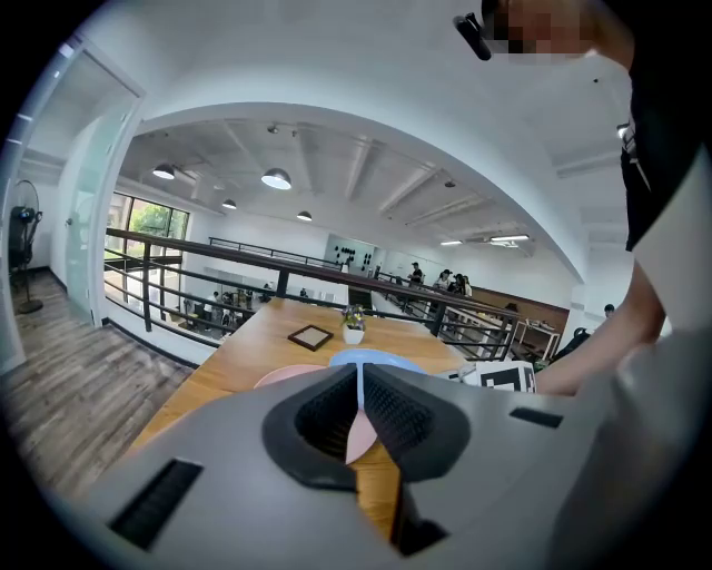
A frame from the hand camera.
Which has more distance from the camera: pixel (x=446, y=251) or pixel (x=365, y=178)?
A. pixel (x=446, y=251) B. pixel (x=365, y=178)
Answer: A
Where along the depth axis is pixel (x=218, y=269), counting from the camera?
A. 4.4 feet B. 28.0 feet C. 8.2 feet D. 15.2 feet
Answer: D
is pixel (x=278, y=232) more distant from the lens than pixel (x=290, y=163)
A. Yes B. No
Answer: A
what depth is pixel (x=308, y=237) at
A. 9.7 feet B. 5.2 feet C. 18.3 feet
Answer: C
